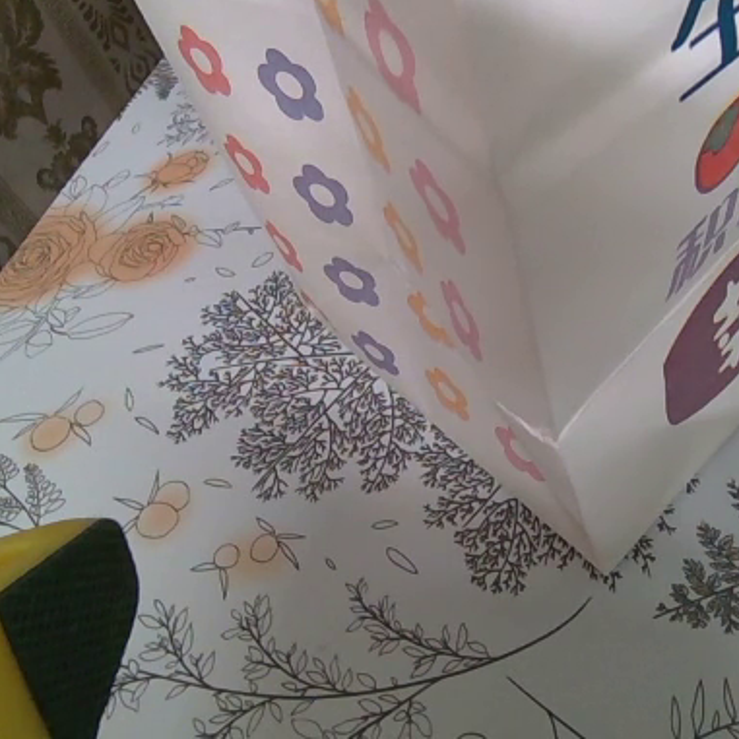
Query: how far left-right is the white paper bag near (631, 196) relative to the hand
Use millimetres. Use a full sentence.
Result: The off-center distance of the white paper bag near (631, 196) from the gripper centerline is 16 millimetres right.
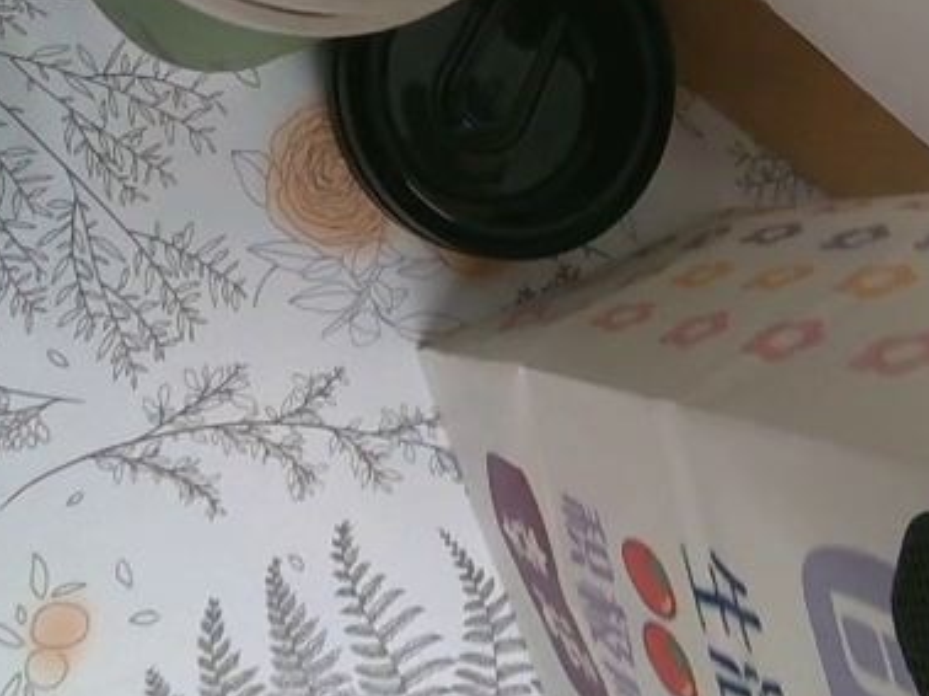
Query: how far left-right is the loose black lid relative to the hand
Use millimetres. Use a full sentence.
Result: The off-center distance of the loose black lid from the gripper centerline is 23 millimetres right.
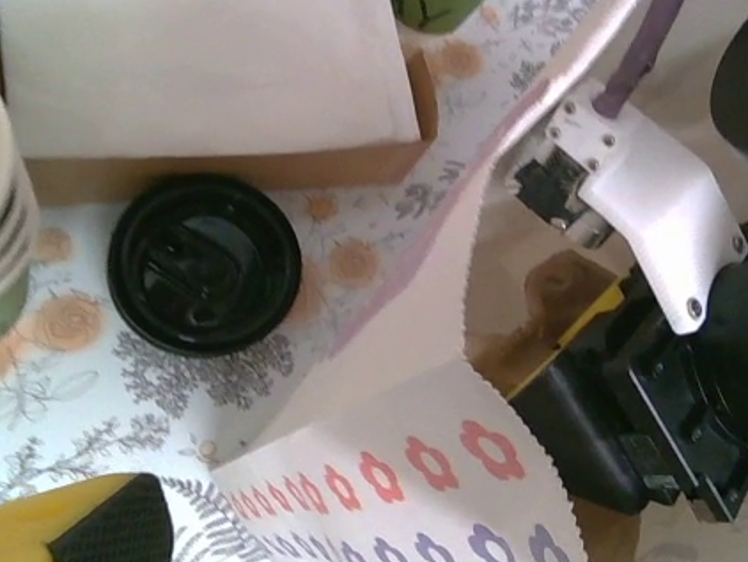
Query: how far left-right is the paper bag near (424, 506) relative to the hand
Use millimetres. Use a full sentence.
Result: The off-center distance of the paper bag near (424, 506) from the gripper centerline is 11 millimetres left.
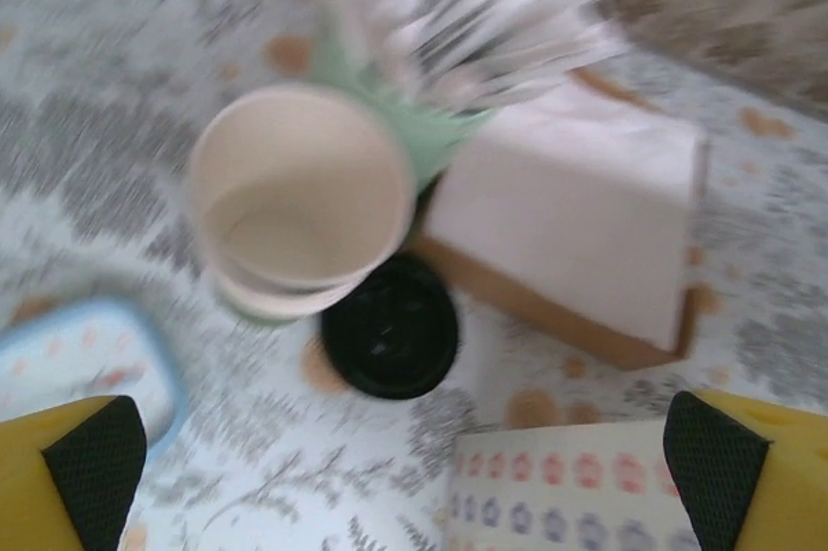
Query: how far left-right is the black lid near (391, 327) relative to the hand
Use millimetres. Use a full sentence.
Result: The off-center distance of the black lid near (391, 327) from the gripper centerline is 3 millimetres left.
